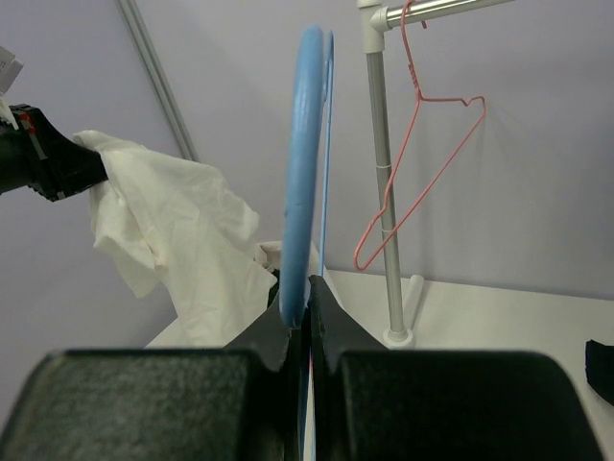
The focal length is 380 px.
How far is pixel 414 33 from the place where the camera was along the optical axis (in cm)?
60.2

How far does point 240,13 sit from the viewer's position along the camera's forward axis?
0.736 metres

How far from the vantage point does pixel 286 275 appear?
88 mm

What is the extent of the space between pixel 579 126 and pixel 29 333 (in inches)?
41.19

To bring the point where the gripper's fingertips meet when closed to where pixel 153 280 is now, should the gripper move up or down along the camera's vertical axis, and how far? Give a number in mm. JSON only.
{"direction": "down", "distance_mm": 42}

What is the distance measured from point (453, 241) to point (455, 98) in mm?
287

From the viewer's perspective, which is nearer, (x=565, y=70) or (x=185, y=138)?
(x=565, y=70)

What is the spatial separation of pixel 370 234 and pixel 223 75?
48.9 cm

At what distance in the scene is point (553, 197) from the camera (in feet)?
2.068

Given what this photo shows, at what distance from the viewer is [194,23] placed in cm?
80.1

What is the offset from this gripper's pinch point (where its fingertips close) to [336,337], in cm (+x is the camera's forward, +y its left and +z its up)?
(-6.4, -0.8, -0.4)

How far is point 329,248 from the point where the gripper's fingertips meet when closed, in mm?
806

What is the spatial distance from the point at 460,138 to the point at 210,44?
56.1cm

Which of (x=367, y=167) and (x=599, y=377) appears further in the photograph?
(x=367, y=167)

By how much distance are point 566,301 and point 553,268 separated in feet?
0.212

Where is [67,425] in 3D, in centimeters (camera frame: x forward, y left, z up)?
(3.0, 2.0, -1.5)

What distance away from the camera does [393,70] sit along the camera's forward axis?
25.50 inches

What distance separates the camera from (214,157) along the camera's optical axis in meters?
0.988

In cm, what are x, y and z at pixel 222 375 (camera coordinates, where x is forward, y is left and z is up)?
(3.3, 0.8, -1.2)

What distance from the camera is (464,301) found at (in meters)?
0.760

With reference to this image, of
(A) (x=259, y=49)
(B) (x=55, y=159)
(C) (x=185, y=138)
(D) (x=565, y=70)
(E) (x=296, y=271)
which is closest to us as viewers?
(E) (x=296, y=271)

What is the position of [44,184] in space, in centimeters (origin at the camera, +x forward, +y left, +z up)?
(40.4, 28.9, 5.4)

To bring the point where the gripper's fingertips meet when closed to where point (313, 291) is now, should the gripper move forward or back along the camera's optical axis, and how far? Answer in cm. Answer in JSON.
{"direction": "back", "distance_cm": 2.8}

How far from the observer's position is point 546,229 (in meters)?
0.663

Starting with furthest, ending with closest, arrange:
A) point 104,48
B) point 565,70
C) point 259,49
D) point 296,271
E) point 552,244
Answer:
point 104,48, point 259,49, point 552,244, point 565,70, point 296,271

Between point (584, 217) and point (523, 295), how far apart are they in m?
0.188
